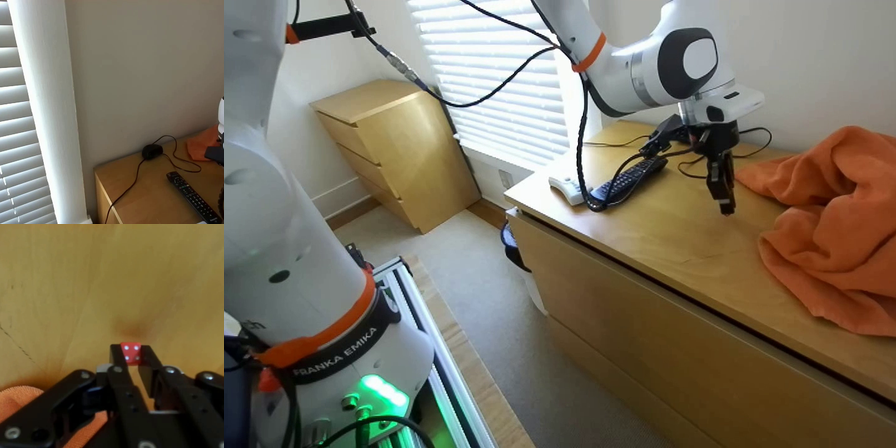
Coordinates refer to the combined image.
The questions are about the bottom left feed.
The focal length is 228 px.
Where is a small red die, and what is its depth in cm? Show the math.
Location: (131, 351)
Endpoints: (130, 342), (130, 365)
Apparent span = 365 - 342 = 23 px
Actual span ≈ 1.7 cm
Distance from the camera = focal length * actual span / apparent span = 228 * 1.7 / 23 = 16.9 cm
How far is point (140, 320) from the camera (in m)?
0.173
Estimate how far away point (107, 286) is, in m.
0.160
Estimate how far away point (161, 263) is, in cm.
14.6
